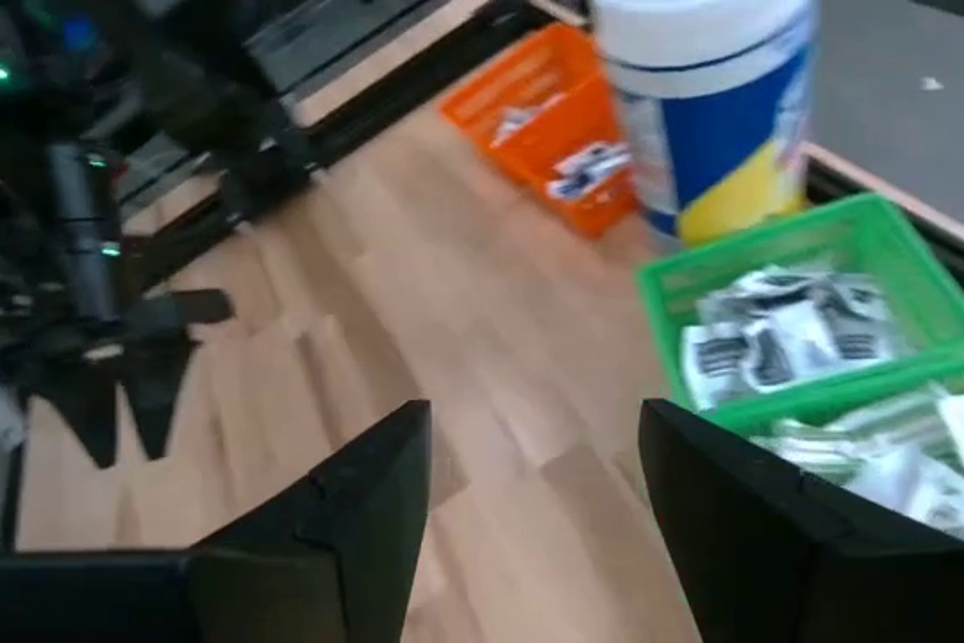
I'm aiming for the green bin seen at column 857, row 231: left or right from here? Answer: right
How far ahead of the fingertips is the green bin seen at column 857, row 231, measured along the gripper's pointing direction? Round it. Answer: around 26 centimetres
